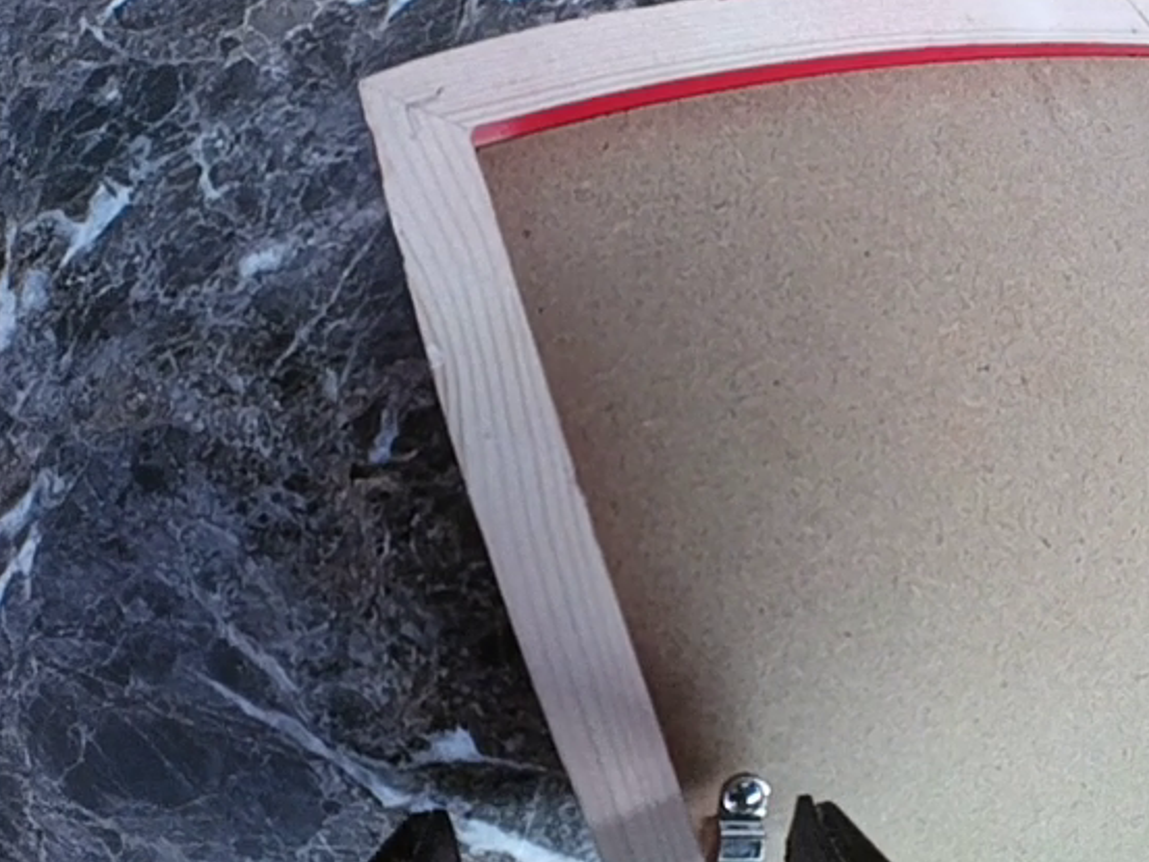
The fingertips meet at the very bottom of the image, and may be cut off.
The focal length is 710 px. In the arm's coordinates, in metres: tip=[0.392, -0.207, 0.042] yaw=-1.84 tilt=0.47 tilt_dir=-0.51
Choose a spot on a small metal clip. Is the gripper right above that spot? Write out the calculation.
Small metal clip: pixel (742, 804)
Spot straight below the gripper: (617, 818)
Offset right in the picture: about 0.021 m
Offset up in the picture: about -0.001 m
Picture right, in the arm's axes = (cos(yaw), sin(yaw)) = (cos(-1.84), sin(-1.84)) = (-0.266, -0.964)
Picture up, in the arm's axes = (-sin(yaw), cos(yaw)) = (0.964, -0.266)
Move = offset right * picture right + offset up * picture up = 0.021 * (-0.266, -0.964) + (-0.001) * (0.964, -0.266) = (-0.007, -0.020) m
Goal = tip + move = (0.392, -0.207) + (-0.007, -0.020) = (0.385, -0.227) m
Distance to move = sqrt((-0.007)^2 + (-0.020)^2) = 0.021 m
Lined up (within 0.02 m)? 0.021 >= 0.02, so no
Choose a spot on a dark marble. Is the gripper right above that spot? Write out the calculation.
Dark marble: pixel (239, 655)
Spot straight below the gripper: (617, 818)
Offset right in the picture: about -0.066 m
Offset up in the picture: about 0.022 m
Picture right, in the arm's axes = (cos(yaw), sin(yaw)) = (cos(-1.84), sin(-1.84)) = (-0.266, -0.964)
Picture up, in the arm's axes = (-sin(yaw), cos(yaw)) = (0.964, -0.266)
Move = offset right * picture right + offset up * picture up = -0.066 * (-0.266, -0.964) + 0.022 * (0.964, -0.266) = (0.039, 0.058) m
Goal = tip + move = (0.392, -0.207) + (0.039, 0.058) = (0.431, -0.149) m
Distance to move = sqrt(0.039^2 + 0.058^2) = 0.070 m
Lined up (within 0.02 m)? 0.070 >= 0.02, so no
